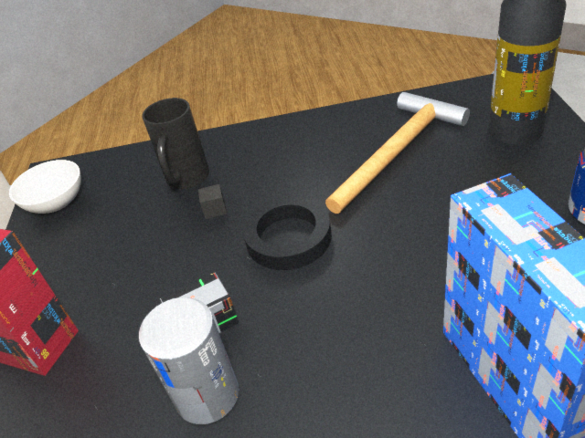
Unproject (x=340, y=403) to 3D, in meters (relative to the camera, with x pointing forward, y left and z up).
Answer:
(0.556, -0.047, -0.180)

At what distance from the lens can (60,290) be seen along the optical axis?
72.6cm

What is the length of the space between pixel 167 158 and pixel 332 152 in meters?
0.242

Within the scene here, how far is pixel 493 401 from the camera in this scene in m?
0.534

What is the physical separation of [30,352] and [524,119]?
2.230 feet

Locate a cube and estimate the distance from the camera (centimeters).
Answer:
(212, 201), 77.0 centimeters

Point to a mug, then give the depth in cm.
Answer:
(176, 142), 79.2 cm

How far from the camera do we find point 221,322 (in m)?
0.631

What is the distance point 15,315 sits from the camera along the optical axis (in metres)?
0.579

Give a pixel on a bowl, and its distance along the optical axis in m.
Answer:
[47, 186], 0.884 m

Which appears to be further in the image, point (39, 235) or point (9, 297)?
point (39, 235)

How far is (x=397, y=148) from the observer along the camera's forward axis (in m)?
0.812

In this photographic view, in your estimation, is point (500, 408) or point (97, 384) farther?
point (97, 384)

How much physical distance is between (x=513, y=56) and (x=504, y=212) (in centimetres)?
36.7

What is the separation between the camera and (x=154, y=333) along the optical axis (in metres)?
0.496

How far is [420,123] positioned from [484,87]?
16.8 cm

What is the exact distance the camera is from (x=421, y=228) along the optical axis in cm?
71.5

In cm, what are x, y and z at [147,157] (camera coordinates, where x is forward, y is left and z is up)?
(92.1, 23.4, 10.0)

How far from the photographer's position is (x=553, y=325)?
0.389 meters
